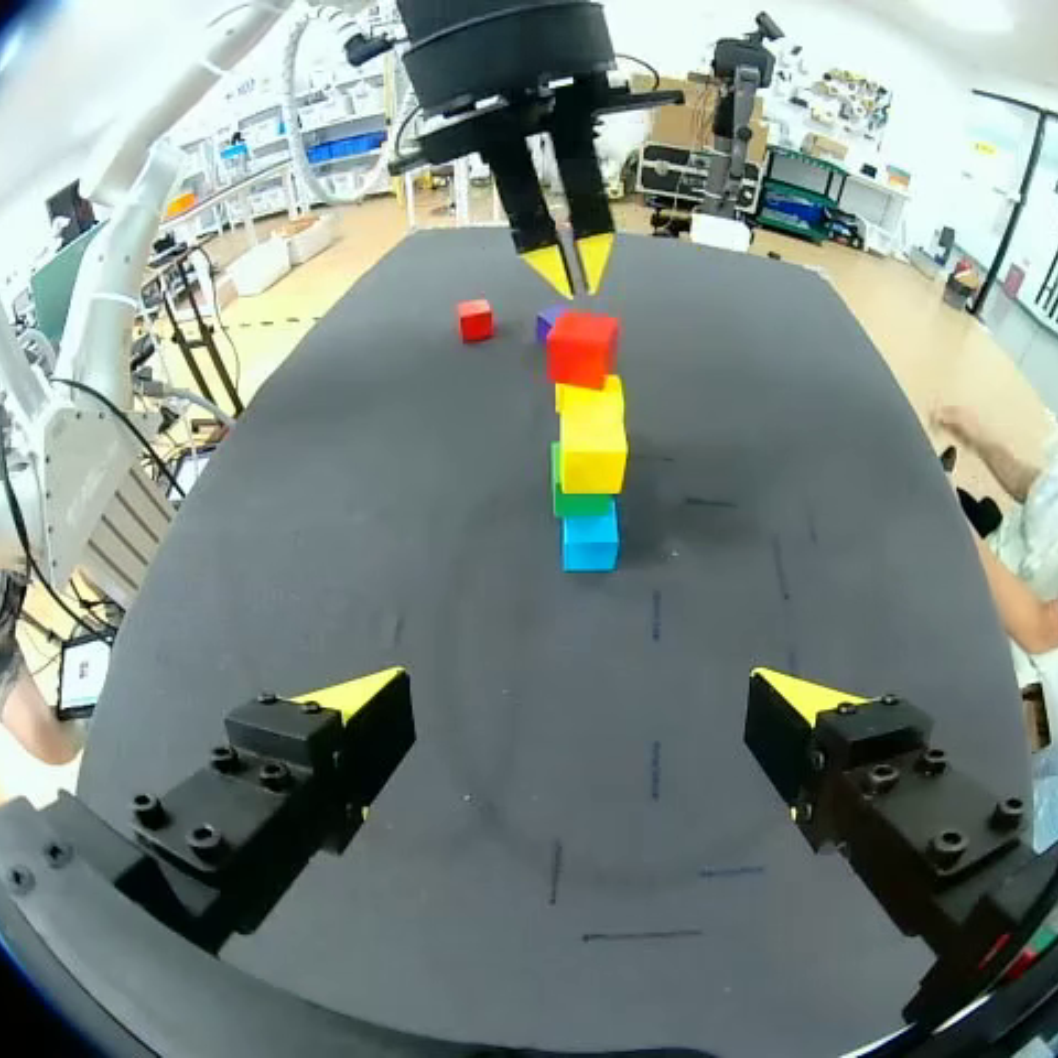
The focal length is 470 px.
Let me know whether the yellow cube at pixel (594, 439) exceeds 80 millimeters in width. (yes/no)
No

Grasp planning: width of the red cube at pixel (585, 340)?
Around 34 millimeters

